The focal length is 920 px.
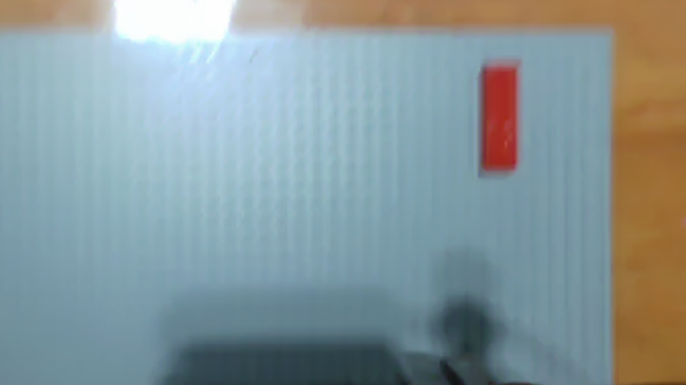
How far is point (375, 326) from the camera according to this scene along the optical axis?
42.8 cm

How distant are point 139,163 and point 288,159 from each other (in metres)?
0.07

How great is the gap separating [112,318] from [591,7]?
26.6 cm

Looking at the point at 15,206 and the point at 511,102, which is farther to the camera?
the point at 511,102

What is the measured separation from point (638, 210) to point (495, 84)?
3.68 inches

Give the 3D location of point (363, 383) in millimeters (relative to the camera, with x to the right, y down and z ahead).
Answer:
(9, 88, 428)

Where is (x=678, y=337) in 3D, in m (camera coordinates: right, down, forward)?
(0.160, 0.069, 0.455)

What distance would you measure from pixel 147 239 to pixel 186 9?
0.11 metres

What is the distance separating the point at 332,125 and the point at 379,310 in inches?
3.47

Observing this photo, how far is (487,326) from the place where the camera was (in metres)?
0.44

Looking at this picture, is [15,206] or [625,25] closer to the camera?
[15,206]

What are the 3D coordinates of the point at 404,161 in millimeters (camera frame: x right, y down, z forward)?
(28, -14, 429)

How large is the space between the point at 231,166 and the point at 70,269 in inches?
3.37

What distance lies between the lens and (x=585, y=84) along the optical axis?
1.453ft

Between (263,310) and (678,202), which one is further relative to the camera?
(678,202)

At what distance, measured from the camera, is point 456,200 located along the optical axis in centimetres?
43.4

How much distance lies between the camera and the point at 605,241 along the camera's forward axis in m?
0.45

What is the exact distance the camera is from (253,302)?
41.9 centimetres

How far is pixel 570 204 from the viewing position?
443 millimetres

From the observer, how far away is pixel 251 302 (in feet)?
1.37

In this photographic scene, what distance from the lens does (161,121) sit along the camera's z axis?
411 millimetres
